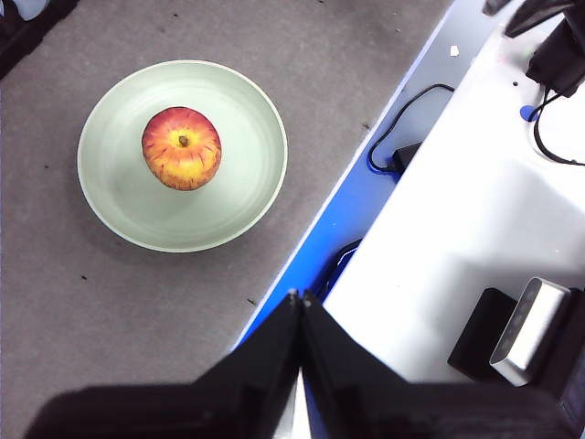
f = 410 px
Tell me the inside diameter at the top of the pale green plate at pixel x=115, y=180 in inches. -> 7.2
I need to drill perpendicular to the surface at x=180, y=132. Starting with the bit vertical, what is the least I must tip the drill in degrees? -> 15
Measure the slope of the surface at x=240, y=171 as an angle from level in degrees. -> 2
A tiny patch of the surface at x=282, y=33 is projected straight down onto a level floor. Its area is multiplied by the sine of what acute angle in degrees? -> 90
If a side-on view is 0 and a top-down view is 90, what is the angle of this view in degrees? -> 76
